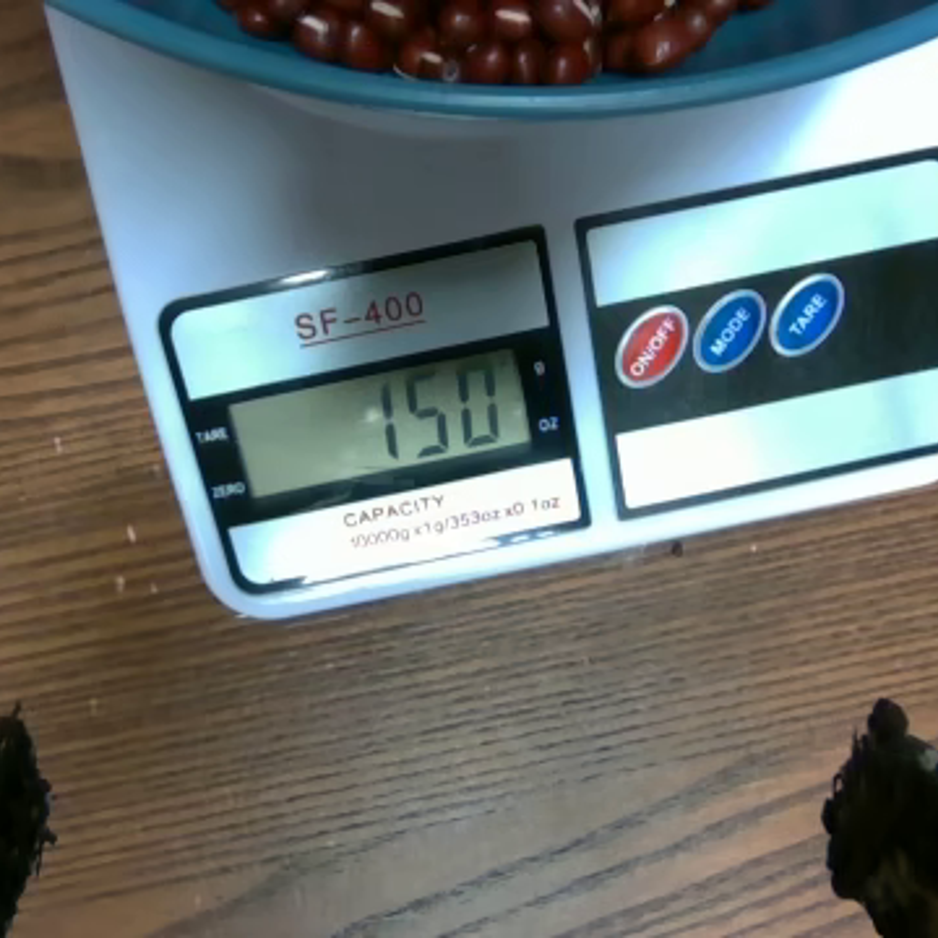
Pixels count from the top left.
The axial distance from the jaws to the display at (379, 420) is 3 inches.
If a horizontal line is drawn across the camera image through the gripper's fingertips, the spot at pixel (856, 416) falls above it.
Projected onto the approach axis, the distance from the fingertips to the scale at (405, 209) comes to 3 inches.
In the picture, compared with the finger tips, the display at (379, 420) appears higher.
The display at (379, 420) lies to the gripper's left.
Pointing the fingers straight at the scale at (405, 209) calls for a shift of 0 inches left and 2 inches up.
